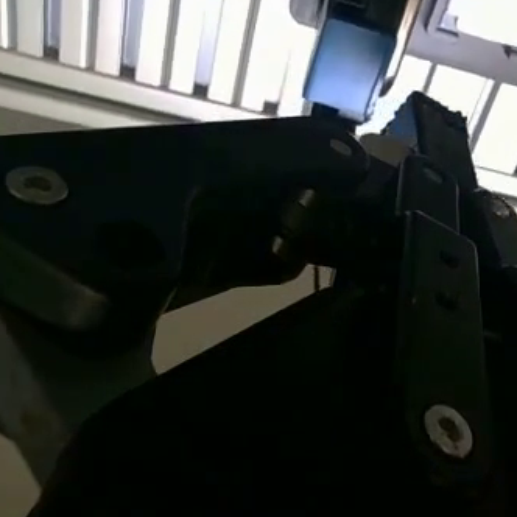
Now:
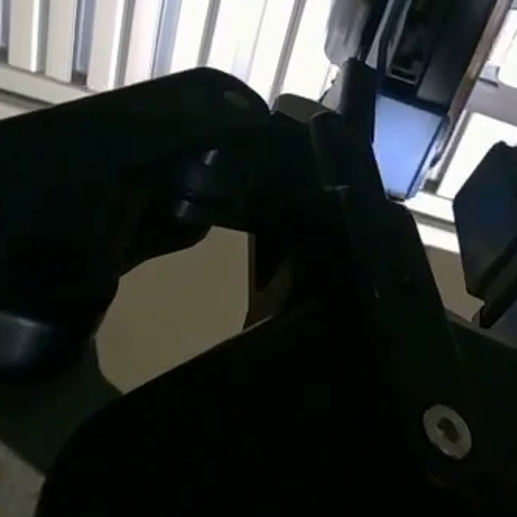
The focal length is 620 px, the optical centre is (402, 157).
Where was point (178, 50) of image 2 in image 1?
[146, 19]
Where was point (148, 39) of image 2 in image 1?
[116, 9]
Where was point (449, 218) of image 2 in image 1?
hidden
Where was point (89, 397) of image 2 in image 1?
on the gripper
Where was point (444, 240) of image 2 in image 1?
hidden
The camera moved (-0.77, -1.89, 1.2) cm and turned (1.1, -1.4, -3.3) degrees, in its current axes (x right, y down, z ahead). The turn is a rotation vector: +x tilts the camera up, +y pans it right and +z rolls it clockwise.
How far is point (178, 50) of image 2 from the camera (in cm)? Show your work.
Match in image 1: (146, 19)
Lens distortion: small
Corrected for the turn = (146, 19) rotated by (-1.1, 1.4, 3.3) degrees = (172, 19)
Disparity in y = 19 - 50 = -31 px
Pixels from centre = 19 - 157 = -138 px
Depth = (focal length * move down - pixels from centre * move ahead) / disparity = (620 * (-1.89) - (-138) * 1.2) / (-31) = (-1171.8 - (-165.6)) / (-31) = -1006.2 / (-31) = 32.5 cm
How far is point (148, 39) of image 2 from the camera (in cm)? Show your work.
Match in image 1: (116, 9)
Lens distortion: small
Corrected for the turn = (116, 9) rotated by (-1.1, 1.4, 3.3) degrees = (144, 8)
Disparity in y = 8 - 39 = -31 px
Pixels from centre = 8 - 157 = -149 px
Depth = (focal length * move down - pixels from centre * move ahead) / disparity = (620 * (-1.89) - (-149) * 1.2) / (-31) = (-1171.8 - (-178.8)) / (-31) = -993 / (-31) = 32.0 cm
